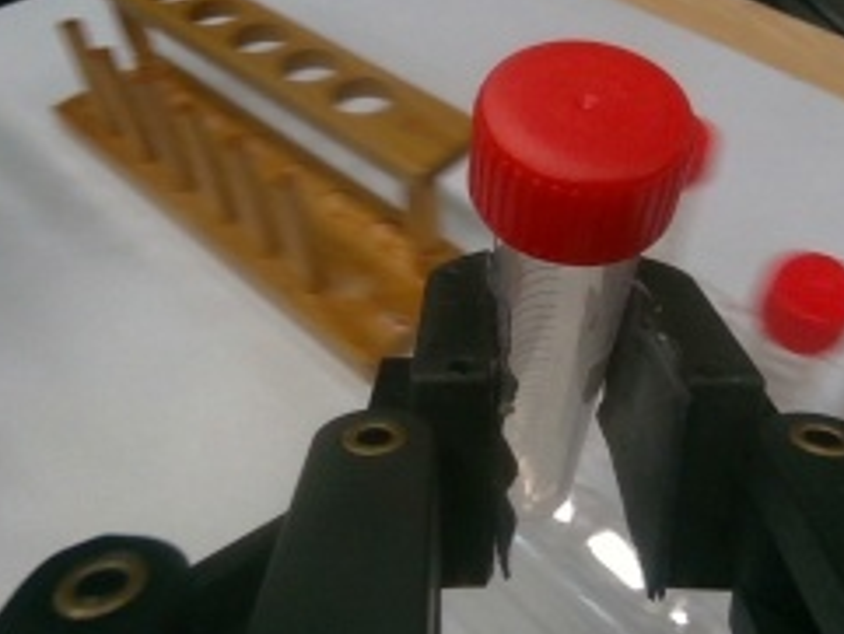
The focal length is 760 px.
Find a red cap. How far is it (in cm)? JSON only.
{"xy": [586, 124], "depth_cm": 5.7}
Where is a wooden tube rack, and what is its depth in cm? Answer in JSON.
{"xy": [337, 253], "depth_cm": 31.9}
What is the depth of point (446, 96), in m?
0.42
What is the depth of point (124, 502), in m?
0.26
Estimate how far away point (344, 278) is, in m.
0.31
